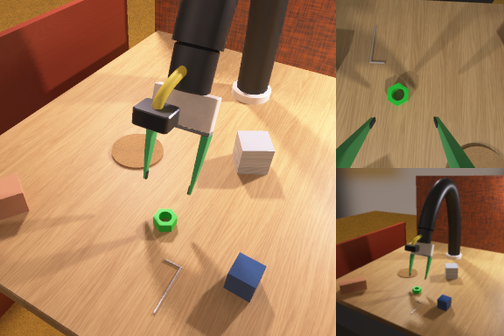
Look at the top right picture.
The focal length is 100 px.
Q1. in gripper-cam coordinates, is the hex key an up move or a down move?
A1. Up.

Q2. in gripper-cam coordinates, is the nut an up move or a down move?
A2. Up.

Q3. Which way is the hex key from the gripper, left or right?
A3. Left.

